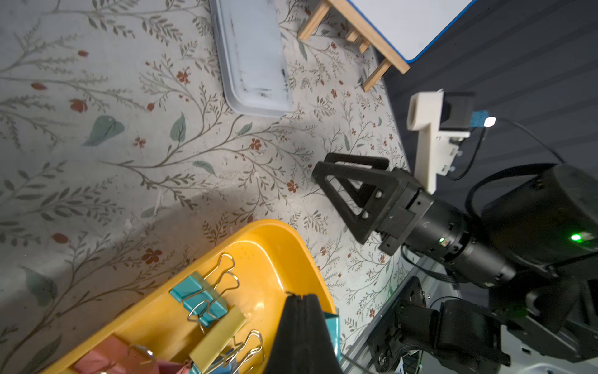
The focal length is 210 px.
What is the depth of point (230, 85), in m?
0.244
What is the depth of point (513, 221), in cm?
16.6
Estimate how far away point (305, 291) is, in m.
0.250
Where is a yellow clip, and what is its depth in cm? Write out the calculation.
Pixel: (212, 344)
Edge pixels: (209, 331), (226, 346)
Size in pixels = √((226 − 209)² + (346 − 331)²) = 23 px
Actual size ≈ 2.1 cm
Depth = focal length × actual size / size in pixels = 210 × 2.1 / 23 = 19.2 cm
